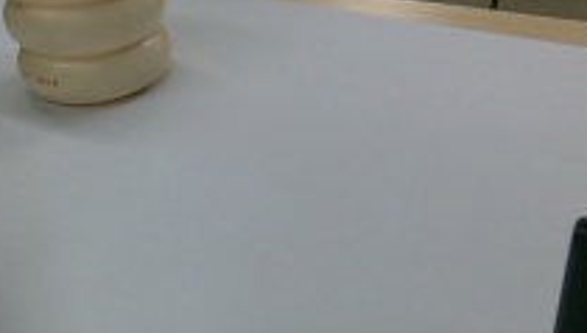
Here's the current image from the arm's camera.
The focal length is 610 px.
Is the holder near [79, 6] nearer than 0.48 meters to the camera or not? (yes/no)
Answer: Yes
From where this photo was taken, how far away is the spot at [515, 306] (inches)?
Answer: Roughly 9.0 inches.
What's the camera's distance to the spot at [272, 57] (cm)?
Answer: Estimated at 42.6 centimeters.
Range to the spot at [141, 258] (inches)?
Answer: It's roughly 10.0 inches from the lens.
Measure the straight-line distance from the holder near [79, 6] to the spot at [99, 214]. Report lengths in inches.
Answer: ~5.2 inches
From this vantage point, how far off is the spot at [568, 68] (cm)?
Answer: About 39.0 centimeters.
